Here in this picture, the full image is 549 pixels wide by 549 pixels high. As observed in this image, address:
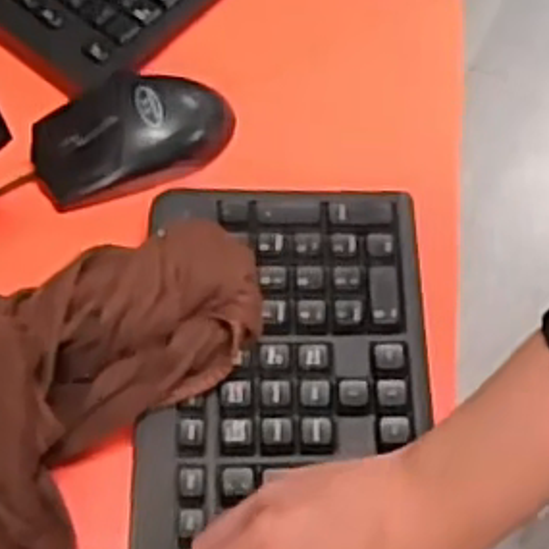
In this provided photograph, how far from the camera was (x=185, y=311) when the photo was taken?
1.728 ft

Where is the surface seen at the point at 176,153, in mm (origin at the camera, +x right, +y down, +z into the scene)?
(-54, -67, 614)

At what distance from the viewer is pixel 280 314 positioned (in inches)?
21.95

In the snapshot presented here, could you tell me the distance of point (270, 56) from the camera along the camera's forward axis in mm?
662

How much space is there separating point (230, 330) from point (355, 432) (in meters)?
0.079

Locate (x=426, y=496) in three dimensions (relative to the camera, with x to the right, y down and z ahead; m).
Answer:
(0.059, 0.086, 0.425)

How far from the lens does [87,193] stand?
0.604 m

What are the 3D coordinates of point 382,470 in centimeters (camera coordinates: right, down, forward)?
(4.4, 7.9, 44.4)

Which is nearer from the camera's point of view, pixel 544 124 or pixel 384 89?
pixel 384 89

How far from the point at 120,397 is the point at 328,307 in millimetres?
115

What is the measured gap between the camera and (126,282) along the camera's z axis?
529mm

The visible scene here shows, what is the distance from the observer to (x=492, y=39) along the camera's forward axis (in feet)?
5.510

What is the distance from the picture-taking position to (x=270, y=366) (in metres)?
0.544

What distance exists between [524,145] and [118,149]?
111.8cm

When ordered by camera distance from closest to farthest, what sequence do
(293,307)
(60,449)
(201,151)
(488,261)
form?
(60,449), (293,307), (201,151), (488,261)

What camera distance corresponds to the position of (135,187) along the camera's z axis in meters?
0.609

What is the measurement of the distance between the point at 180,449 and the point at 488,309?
3.664ft

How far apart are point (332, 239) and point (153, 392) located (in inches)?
5.01

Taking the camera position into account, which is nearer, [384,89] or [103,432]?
[103,432]

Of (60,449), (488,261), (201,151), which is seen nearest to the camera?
(60,449)

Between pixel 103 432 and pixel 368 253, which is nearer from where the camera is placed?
pixel 103 432

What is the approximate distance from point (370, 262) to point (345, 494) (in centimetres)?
17.1

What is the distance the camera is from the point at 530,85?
163.7 centimetres
